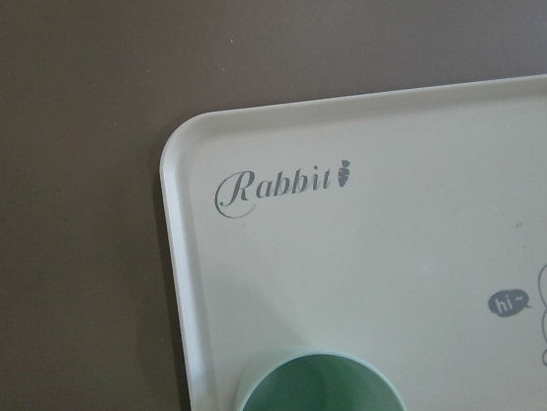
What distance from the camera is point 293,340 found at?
0.271m

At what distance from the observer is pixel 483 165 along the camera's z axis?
1.006 feet

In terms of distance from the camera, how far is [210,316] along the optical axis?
265 mm

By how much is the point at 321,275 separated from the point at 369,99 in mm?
115

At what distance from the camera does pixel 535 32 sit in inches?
12.94

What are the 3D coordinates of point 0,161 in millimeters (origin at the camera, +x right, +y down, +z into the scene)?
(-158, -25, 260)

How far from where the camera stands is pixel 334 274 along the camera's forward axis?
0.920ft

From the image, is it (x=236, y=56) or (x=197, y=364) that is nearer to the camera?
(x=197, y=364)

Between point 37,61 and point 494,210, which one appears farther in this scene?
point 494,210

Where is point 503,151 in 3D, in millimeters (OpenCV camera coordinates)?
(153, -36, 310)

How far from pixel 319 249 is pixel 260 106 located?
95 mm

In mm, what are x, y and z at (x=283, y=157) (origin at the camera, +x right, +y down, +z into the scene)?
(6, -30, 285)

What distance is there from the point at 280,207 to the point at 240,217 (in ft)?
0.084

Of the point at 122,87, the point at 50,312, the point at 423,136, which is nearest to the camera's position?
the point at 50,312

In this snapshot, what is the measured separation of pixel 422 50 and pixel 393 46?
0.067 feet

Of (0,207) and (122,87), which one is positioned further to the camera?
(122,87)

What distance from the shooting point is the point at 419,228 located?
293 mm

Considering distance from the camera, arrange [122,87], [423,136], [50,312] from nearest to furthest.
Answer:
1. [50,312]
2. [122,87]
3. [423,136]

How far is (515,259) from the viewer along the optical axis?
30.1 centimetres

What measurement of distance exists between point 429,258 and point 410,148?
7.1cm

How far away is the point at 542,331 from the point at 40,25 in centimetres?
36.7

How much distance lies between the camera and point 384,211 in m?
0.291

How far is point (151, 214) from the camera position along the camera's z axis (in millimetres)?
270
